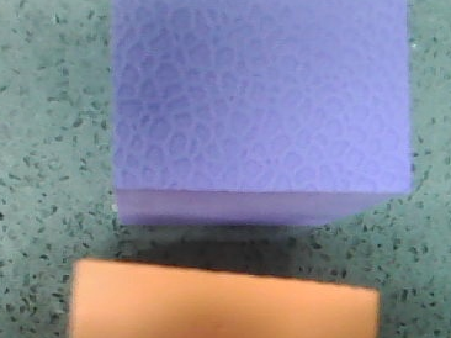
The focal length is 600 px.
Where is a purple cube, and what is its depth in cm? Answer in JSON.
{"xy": [261, 99], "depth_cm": 12.0}
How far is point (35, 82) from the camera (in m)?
0.17
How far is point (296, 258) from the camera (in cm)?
18.0
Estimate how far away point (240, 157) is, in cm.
11.9
